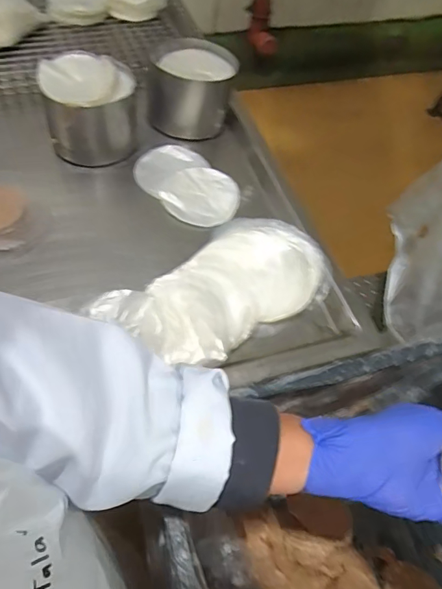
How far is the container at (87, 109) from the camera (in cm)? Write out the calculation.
Edges: (87, 52), (87, 167)
Real size ≈ 18.3 cm
Apparent size = 167 - 52 = 115 px
Focal length ≈ 420 px
Depth = focal length × real size / apparent size = 420 × 18.3 / 115 = 66.8 cm
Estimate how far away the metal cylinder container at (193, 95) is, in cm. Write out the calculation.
Edges: (193, 38), (193, 140)
Real size ≈ 18.2 cm
Apparent size = 140 - 38 = 102 px
Depth = focal length × real size / apparent size = 420 × 18.2 / 102 = 74.9 cm
